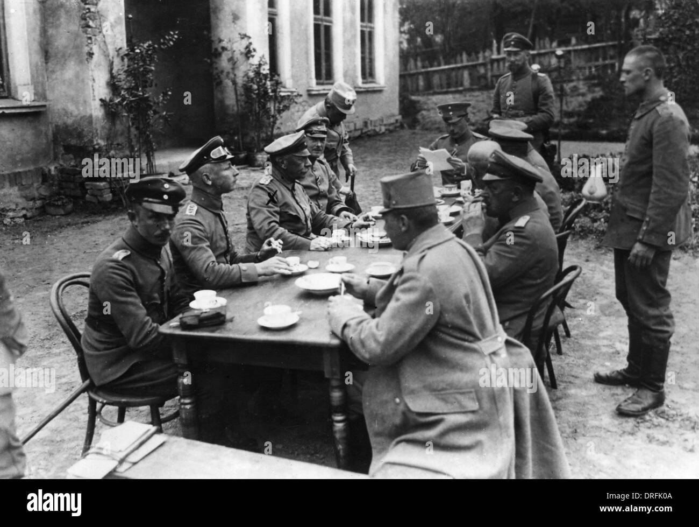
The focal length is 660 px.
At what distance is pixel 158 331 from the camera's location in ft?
10.3

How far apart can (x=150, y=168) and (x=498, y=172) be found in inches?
284

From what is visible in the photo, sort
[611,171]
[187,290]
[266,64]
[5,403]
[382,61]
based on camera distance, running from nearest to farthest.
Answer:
1. [5,403]
2. [187,290]
3. [611,171]
4. [266,64]
5. [382,61]

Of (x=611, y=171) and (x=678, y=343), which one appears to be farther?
(x=611, y=171)

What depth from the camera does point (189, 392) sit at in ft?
10.5

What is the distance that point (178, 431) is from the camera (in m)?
4.05

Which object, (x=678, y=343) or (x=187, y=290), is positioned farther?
(x=678, y=343)

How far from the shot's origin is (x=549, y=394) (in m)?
4.44

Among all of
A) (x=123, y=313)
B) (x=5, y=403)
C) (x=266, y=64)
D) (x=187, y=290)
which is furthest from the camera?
(x=266, y=64)

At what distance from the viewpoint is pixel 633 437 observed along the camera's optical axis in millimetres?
3842

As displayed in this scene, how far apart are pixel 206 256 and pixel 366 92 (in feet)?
43.7

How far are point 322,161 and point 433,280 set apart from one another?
12.9ft

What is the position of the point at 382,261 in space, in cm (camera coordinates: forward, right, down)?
(420, 21, -1)

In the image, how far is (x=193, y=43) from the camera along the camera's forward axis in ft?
40.2

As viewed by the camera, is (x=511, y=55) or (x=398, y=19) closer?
(x=511, y=55)

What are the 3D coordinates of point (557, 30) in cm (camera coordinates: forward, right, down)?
(2002, 628, -704)

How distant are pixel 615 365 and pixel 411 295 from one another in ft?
9.77

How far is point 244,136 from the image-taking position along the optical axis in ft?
39.4

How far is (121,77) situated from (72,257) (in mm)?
3141

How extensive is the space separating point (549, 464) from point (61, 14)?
8.98 metres

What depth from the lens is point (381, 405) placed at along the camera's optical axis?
8.79 ft

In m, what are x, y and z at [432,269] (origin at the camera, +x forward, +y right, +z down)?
(2.47, 0.31, 0.02)

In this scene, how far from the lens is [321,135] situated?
229 inches
